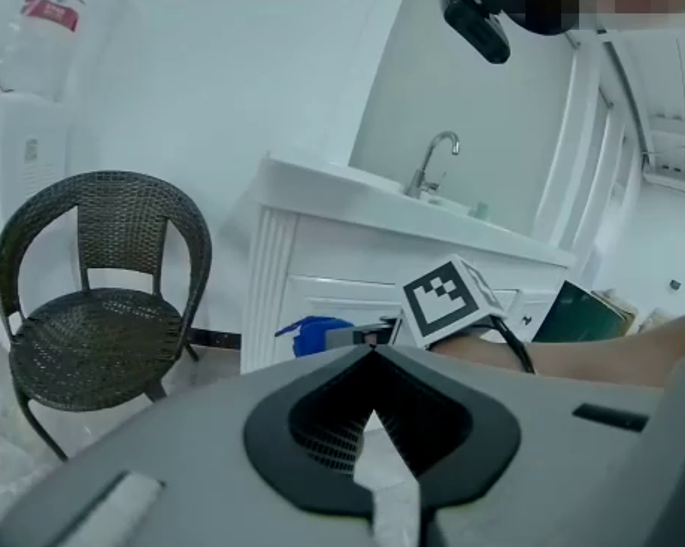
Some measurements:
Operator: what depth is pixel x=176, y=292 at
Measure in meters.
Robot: around 0.776 meters
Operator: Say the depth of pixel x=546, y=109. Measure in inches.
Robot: around 35.6 inches
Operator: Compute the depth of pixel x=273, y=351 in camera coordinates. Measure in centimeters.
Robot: around 37.3 centimeters
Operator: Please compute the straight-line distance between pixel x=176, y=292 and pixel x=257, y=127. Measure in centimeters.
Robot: around 65.8 centimeters
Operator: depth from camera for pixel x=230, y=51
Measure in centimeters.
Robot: around 47.3 centimeters
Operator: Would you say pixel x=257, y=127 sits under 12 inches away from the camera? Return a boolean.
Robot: false
